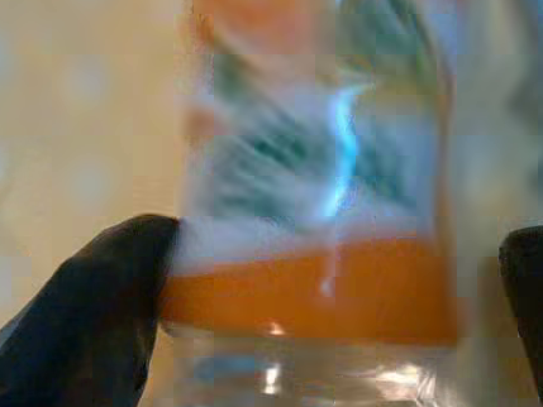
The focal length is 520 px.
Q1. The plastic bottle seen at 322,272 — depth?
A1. 7.9cm

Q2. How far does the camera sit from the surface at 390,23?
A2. 8.7cm

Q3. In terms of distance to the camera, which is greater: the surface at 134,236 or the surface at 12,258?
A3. the surface at 12,258

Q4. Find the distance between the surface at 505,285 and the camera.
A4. 8.8cm

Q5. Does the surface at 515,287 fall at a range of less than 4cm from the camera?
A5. no

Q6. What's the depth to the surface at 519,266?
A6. 8.2cm

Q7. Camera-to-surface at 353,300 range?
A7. 7.8cm

